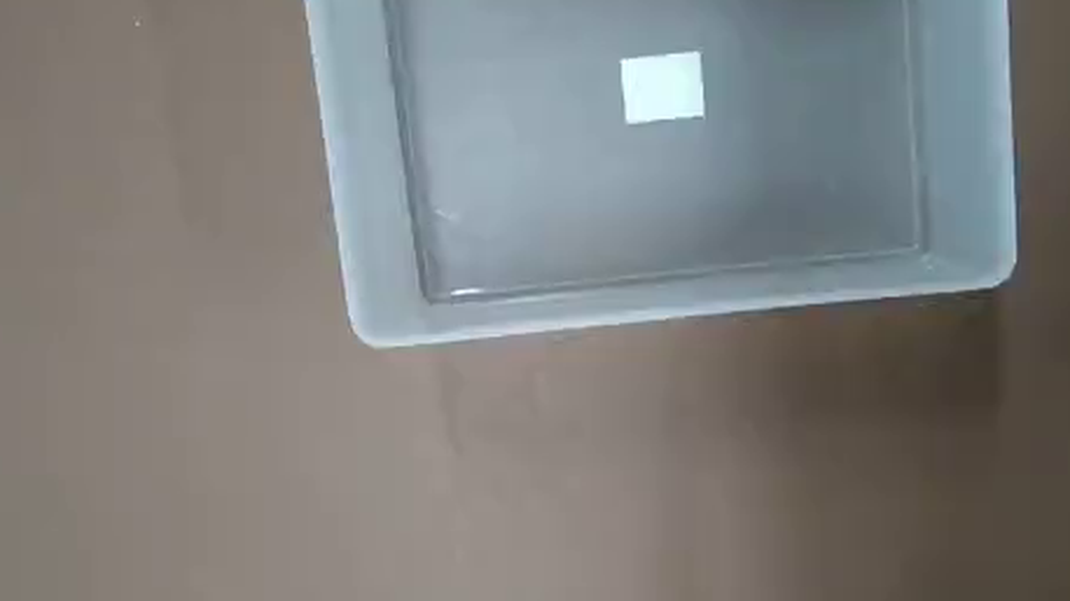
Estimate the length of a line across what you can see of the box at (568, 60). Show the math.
Actual size ≈ 32.4 cm
Edge pixels: (316, 86), (1007, 17)
Size in the image = √((1007 − 316)² + (86 − 17)²) = 694 px
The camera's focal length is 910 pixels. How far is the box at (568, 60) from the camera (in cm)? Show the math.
Depth = focal length × actual size / size in the image = 910 × 32.4 / 694 = 42.5 cm
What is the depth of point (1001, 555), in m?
0.560
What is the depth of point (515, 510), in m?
0.561
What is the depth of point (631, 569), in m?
0.566
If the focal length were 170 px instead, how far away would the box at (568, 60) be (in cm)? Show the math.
Depth = focal length × actual size / size in the image = 170 × 32.4 / 694 = 7.9 cm
